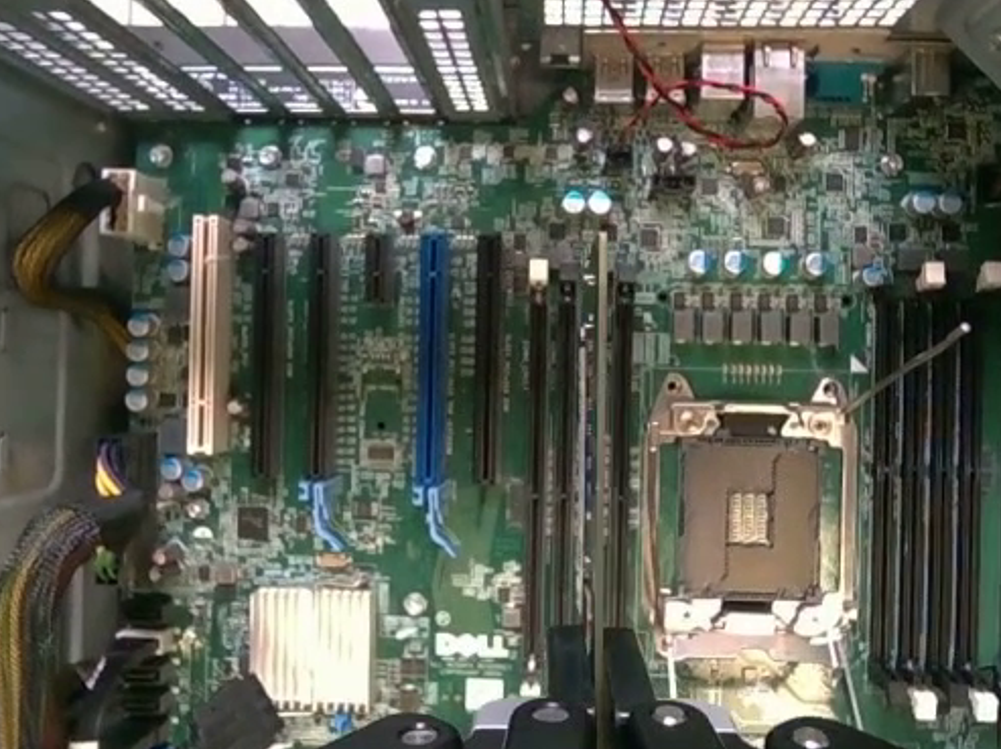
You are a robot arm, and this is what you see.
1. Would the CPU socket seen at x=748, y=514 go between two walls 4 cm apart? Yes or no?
No
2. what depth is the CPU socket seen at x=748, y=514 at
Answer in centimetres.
29.0
